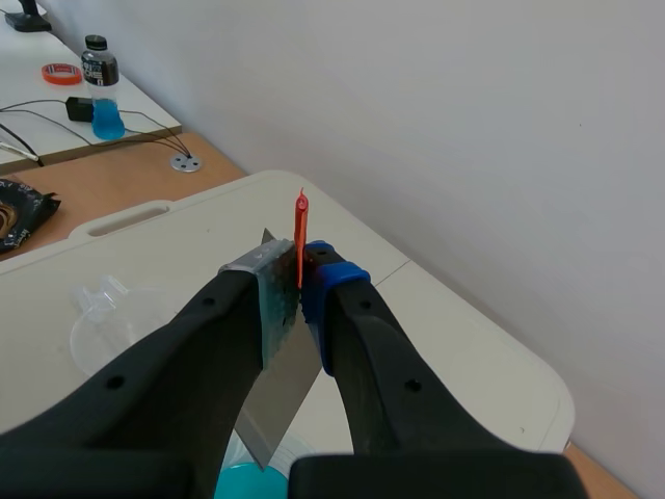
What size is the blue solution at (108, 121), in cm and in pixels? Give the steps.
Physical size ≈ 9.2 cm
Edges: (108, 99), (108, 139)
Apparent size = 139 − 99 = 40 px
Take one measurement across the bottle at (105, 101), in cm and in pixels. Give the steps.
Physical size ≈ 22.4 cm
Edges: (94, 35), (112, 139)
Apparent size = √((112 − 94)² + (139 − 35)²) = 106 px
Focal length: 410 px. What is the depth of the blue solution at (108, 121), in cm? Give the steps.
Depth = focal length × physical size / apparent size = 410 × 9.2 / 40 = 94.3 cm
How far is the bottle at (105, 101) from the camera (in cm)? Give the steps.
Depth = focal length × physical size / apparent size = 410 × 22.4 / 106 = 86.6 cm
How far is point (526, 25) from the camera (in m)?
0.50
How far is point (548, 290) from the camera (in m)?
0.62
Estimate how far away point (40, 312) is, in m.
0.40
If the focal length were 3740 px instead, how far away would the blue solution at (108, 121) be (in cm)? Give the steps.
Depth = focal length × physical size / apparent size = 3740 × 9.2 / 40 = 860.2 cm
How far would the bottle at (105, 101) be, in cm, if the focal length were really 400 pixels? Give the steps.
Depth = focal length × physical size / apparent size = 400 × 22.4 / 106 = 84.5 cm
